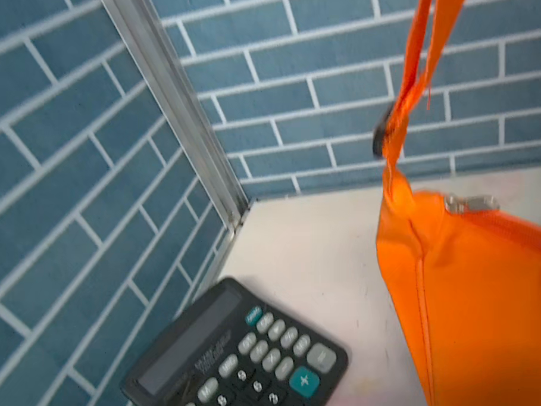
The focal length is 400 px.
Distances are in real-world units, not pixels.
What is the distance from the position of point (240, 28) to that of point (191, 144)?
14.7cm

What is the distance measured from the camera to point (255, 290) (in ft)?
1.402

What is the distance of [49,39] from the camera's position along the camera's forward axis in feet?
1.367

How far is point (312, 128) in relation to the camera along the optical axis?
51.0 centimetres

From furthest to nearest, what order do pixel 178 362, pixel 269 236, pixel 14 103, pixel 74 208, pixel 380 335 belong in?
pixel 269 236, pixel 74 208, pixel 14 103, pixel 178 362, pixel 380 335

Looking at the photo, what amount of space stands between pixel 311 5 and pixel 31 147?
27.9 cm

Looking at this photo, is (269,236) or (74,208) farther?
(269,236)

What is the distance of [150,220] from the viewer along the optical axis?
0.494m

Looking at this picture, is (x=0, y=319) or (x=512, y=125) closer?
(x=0, y=319)

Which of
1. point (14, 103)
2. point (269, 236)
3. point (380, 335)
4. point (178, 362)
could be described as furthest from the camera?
point (269, 236)

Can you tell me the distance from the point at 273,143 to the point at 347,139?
102 mm

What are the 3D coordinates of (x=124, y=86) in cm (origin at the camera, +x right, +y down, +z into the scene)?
(-14.4, -11.4, 47.6)

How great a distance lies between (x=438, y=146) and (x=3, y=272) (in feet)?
1.400

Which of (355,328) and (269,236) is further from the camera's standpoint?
(269,236)

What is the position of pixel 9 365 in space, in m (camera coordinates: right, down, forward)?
(-0.189, 0.115, 0.365)

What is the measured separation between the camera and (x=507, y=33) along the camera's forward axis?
36.3 centimetres

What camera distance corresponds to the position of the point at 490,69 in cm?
38.8

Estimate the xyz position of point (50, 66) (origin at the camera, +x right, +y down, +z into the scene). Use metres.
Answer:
(-0.183, -0.112, 0.417)

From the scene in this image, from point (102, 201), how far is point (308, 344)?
250 millimetres

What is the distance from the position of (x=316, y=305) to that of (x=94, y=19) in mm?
339

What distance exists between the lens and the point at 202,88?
53.3 cm

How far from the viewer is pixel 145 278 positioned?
0.477 meters

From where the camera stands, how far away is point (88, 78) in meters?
0.446
